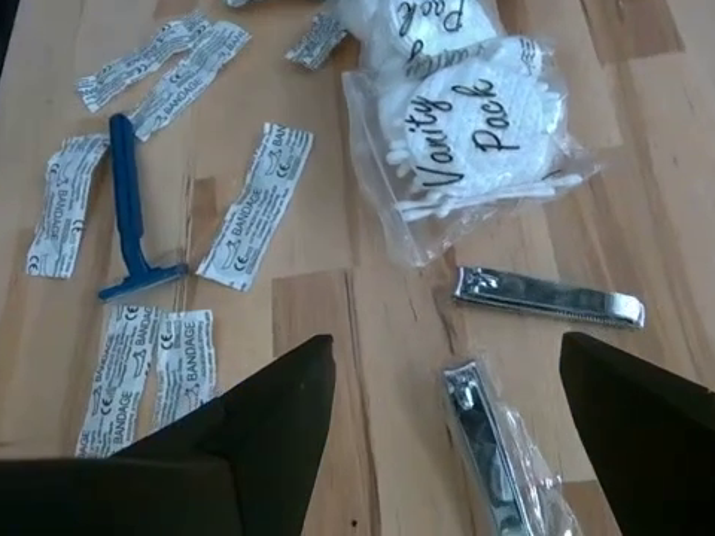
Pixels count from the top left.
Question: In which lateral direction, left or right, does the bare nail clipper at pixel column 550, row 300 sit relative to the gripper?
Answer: Right

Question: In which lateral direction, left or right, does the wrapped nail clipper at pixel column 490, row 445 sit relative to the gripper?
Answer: Right

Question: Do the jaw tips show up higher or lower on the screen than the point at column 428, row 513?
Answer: Higher

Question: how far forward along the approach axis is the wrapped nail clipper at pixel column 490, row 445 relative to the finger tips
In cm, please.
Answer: ~5.3 cm

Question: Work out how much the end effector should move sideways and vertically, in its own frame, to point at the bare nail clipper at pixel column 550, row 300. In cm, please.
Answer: Right 4.8 cm, down 2.8 cm

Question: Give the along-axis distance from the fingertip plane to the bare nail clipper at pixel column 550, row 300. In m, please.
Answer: ~0.089 m

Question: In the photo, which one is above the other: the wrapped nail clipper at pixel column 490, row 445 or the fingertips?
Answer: The fingertips

